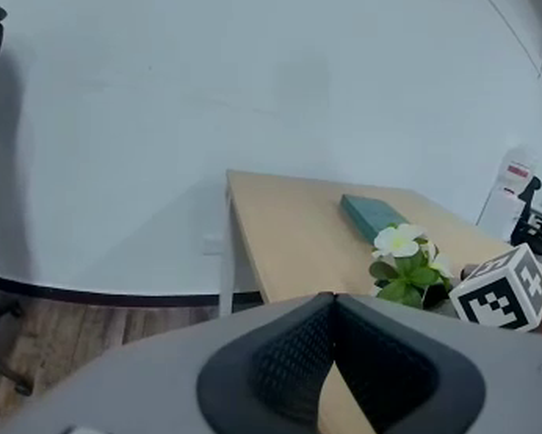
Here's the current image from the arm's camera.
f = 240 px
Where in the image can you see the plant? Answer "NOT_FOUND" if you can't see it. (409, 267)
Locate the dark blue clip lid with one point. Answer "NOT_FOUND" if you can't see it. NOT_FOUND
